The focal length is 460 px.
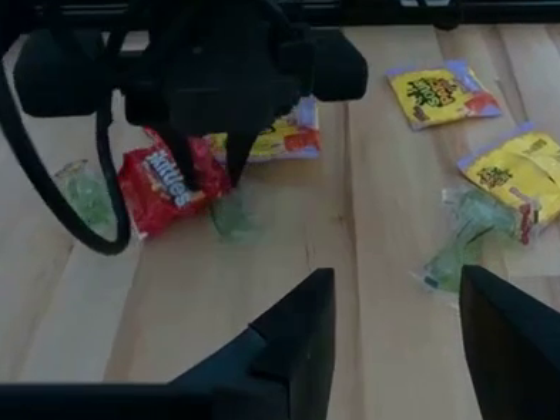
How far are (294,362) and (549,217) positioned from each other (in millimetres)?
279

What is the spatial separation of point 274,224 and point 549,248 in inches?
7.07

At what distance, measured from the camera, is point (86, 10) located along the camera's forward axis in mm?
501

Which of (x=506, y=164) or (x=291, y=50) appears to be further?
(x=506, y=164)

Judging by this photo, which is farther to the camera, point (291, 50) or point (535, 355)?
point (291, 50)

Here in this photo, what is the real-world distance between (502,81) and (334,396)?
0.31 m

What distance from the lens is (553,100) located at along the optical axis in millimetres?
369

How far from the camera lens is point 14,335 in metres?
0.28

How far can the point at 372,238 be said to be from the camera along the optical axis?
0.30m

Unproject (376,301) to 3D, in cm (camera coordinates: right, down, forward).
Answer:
(5.7, 5.4, 26.8)

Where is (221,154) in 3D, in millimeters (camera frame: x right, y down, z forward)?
(-40, -39, 336)

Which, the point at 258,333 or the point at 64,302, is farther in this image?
the point at 64,302

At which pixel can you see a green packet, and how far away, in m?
[468, 239], 0.270 m

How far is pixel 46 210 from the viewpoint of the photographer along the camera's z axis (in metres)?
0.34

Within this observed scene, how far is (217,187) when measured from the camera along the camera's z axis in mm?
320

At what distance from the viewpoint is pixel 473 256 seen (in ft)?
0.90

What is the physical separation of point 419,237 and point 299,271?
0.08 meters

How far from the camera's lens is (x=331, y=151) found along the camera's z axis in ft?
1.16
